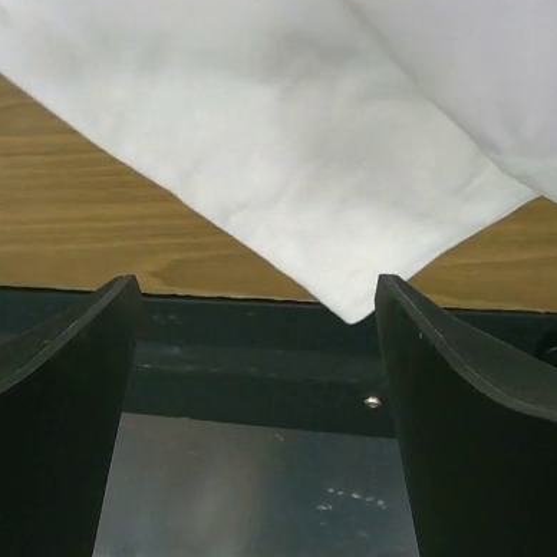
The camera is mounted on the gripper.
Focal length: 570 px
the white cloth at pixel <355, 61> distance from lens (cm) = 18.9
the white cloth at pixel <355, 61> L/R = right
